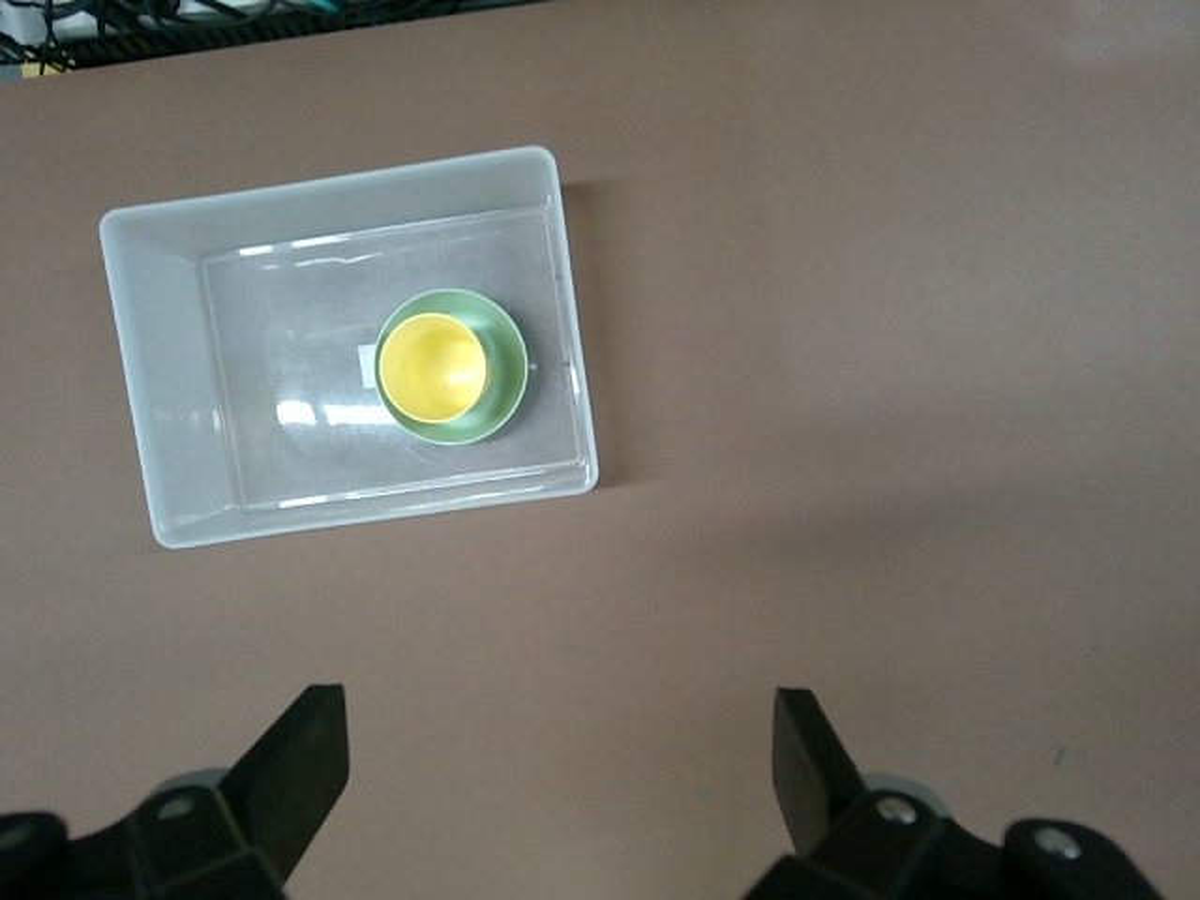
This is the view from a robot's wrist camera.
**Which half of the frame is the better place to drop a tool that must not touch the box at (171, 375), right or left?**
right

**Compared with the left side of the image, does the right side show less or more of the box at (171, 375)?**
less

